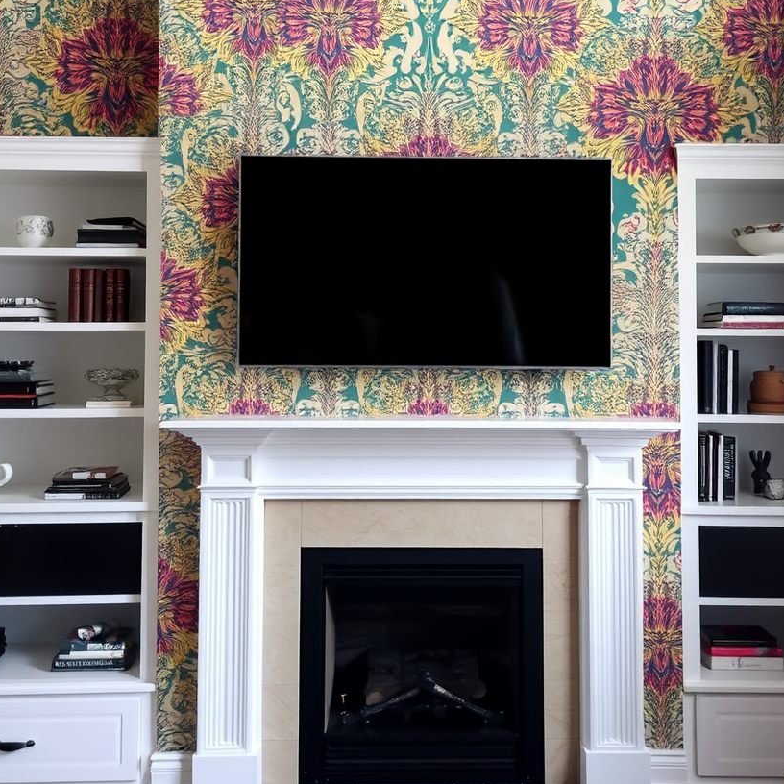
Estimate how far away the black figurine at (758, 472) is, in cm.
341.6
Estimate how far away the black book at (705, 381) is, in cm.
335.7
